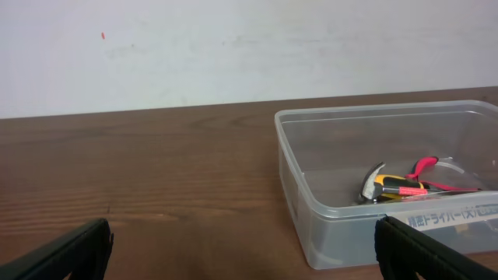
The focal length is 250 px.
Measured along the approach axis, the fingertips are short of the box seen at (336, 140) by 0.26m.
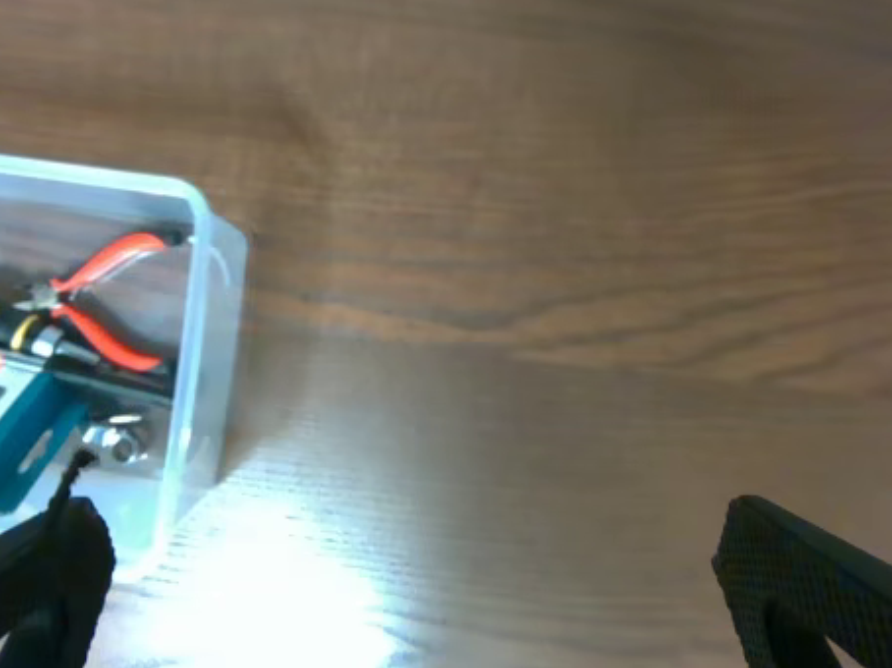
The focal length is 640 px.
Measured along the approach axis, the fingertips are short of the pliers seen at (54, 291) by 0.28m.
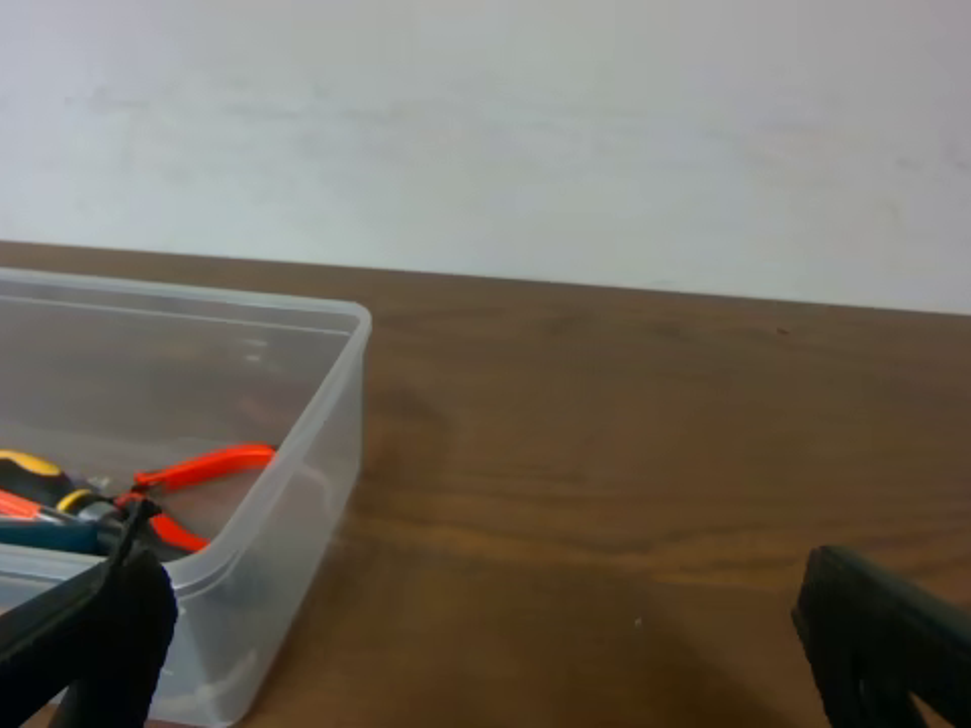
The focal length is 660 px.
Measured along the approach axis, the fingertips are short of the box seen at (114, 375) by 0.26m.
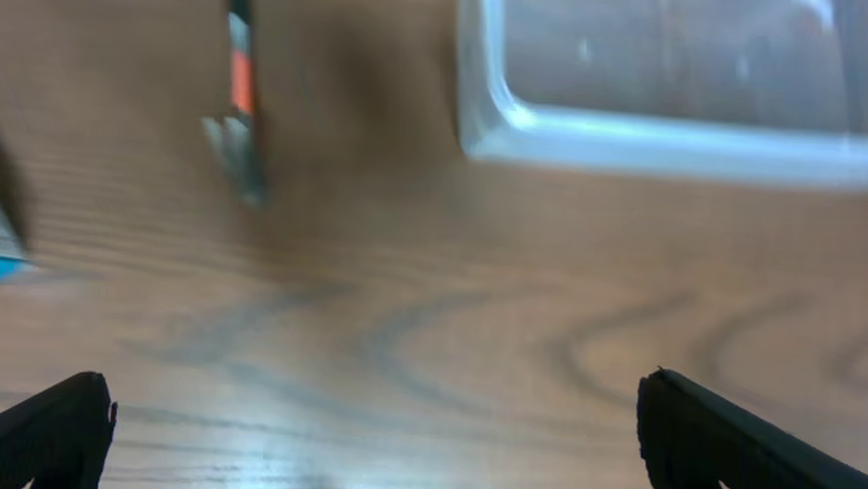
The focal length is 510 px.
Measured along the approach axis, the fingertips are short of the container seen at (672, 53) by 0.29m.
